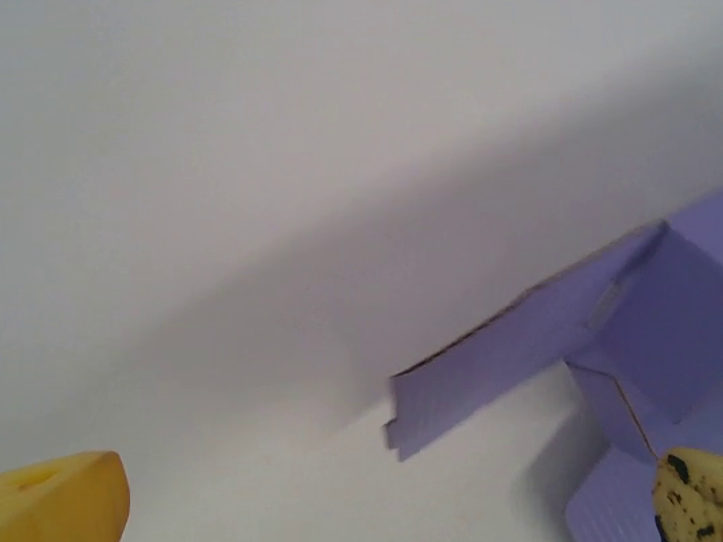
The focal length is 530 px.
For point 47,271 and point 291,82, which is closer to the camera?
point 47,271

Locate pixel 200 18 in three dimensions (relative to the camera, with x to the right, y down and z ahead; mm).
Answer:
(-100, -157, 332)

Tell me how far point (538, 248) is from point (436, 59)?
0.134 meters

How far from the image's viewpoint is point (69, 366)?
0.258 metres

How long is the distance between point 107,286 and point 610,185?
278 mm

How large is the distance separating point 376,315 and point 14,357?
178 millimetres

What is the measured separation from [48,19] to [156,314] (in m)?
0.207

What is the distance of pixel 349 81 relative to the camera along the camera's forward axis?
1.039 feet

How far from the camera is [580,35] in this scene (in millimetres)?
330

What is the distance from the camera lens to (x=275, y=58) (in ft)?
1.057

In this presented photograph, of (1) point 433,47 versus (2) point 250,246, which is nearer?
(2) point 250,246

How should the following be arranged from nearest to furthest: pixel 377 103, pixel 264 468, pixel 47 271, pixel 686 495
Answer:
pixel 686 495 → pixel 264 468 → pixel 47 271 → pixel 377 103

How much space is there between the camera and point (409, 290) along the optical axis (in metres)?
0.272

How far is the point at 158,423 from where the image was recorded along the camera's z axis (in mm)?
249

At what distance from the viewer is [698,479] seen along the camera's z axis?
3.05 inches

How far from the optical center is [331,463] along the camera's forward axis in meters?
0.243

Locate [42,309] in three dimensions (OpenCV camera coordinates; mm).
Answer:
(-160, 19, 269)

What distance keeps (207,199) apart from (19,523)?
234 mm

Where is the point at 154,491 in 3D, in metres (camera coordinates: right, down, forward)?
(-0.094, 0.100, 0.239)

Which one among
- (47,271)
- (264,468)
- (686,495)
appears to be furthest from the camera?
(47,271)

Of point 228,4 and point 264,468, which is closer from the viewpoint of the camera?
point 264,468

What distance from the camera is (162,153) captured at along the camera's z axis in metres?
0.299

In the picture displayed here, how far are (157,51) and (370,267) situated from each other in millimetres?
189
